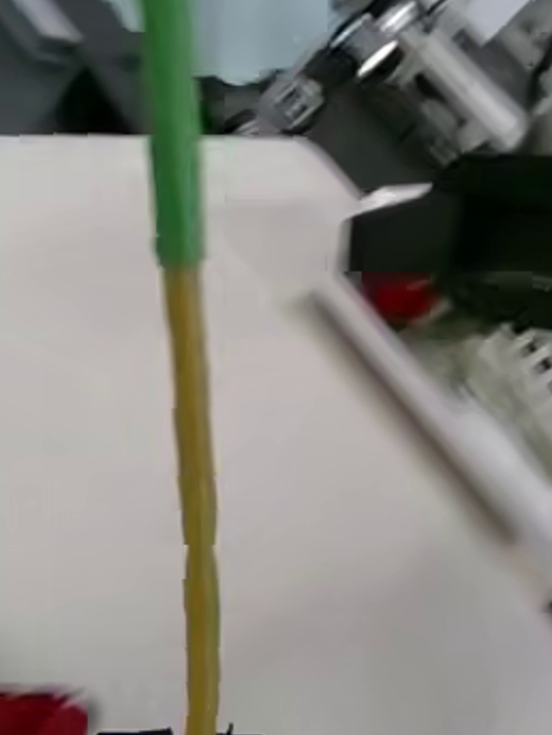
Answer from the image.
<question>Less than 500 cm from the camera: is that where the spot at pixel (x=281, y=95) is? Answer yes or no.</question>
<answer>yes</answer>
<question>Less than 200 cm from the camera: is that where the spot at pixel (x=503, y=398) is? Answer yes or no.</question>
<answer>yes</answer>
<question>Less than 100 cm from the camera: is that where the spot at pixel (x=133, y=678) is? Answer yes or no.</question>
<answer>yes</answer>
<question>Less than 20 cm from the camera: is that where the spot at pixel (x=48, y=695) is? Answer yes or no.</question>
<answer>no</answer>
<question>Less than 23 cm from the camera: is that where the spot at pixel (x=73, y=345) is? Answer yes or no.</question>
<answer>no</answer>
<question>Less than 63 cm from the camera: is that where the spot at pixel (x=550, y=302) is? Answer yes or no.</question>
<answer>yes</answer>
